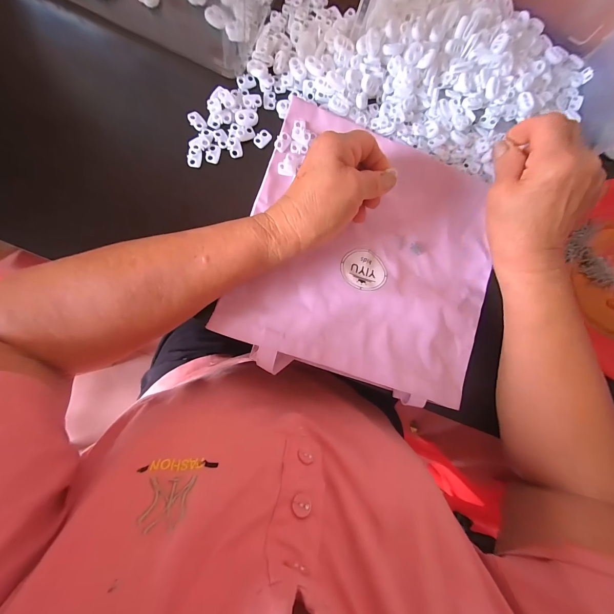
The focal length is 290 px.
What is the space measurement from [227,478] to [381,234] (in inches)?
10.01

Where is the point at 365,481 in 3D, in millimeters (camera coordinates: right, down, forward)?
(43, 127, 212)

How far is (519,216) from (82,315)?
34.1 cm

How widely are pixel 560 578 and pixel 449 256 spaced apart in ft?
0.870

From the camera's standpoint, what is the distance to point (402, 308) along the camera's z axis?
0.289 m

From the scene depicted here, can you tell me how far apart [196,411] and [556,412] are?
0.991 ft

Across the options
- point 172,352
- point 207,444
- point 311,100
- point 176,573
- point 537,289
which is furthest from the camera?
point 172,352

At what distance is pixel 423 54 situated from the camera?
299 mm

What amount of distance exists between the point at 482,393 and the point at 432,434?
87.0 centimetres

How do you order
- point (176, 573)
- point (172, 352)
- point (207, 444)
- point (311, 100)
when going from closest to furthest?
point (176, 573)
point (207, 444)
point (311, 100)
point (172, 352)

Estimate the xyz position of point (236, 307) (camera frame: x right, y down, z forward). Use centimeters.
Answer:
(-6.5, 0.1, 26.9)

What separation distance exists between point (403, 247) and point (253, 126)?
0.647ft

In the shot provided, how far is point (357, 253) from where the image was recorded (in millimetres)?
300

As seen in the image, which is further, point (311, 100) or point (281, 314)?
point (311, 100)

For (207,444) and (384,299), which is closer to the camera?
(207,444)

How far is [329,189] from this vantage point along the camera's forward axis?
0.214 m

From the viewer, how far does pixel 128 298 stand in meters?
0.208

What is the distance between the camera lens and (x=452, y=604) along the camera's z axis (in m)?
0.158

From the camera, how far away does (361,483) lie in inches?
8.29

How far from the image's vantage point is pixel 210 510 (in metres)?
0.160

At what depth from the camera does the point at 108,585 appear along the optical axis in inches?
4.98

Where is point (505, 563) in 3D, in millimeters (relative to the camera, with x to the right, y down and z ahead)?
(143, 185, 210)

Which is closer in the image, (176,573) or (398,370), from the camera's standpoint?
(176,573)
